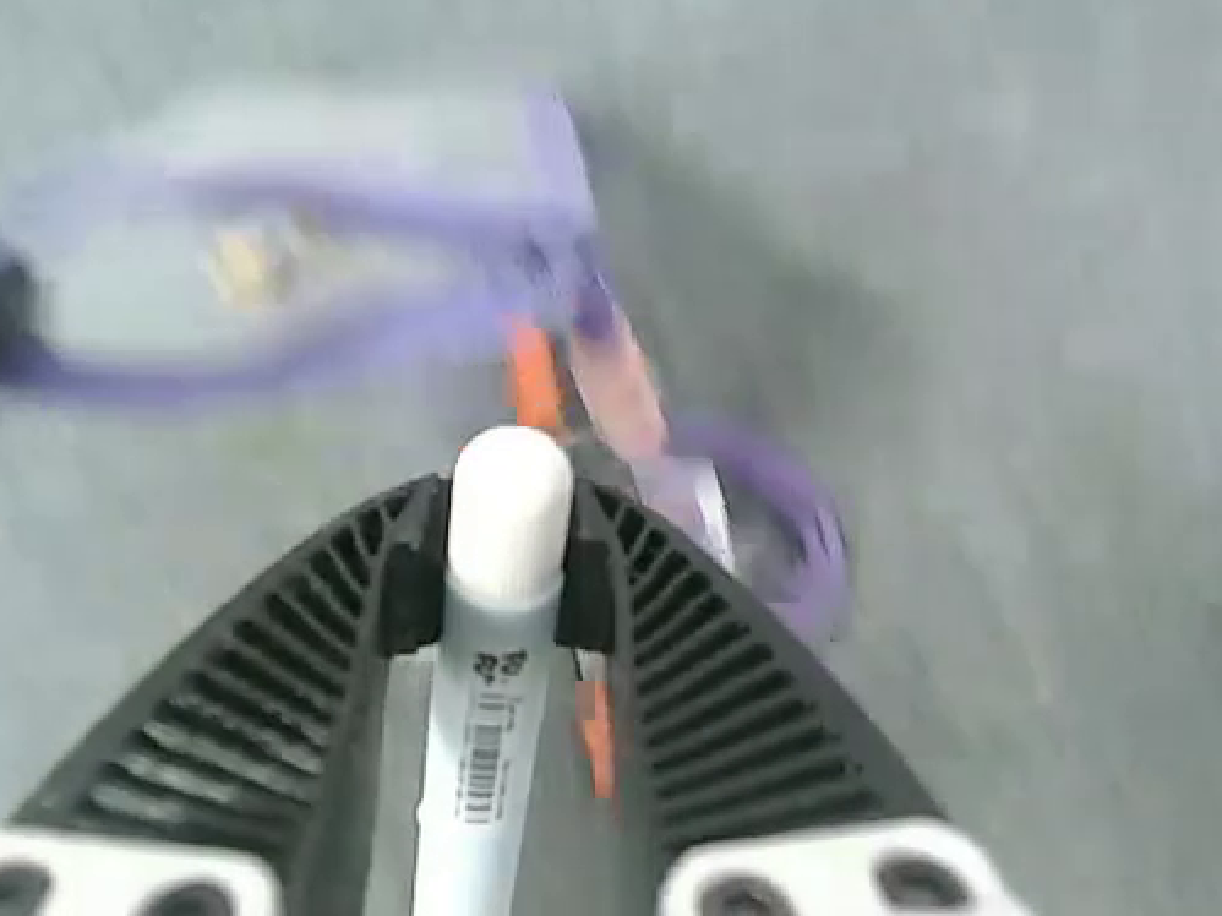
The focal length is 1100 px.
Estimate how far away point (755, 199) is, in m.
0.362
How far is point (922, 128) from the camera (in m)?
0.358
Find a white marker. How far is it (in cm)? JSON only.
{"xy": [503, 537], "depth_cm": 12.0}
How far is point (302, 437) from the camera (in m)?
0.365
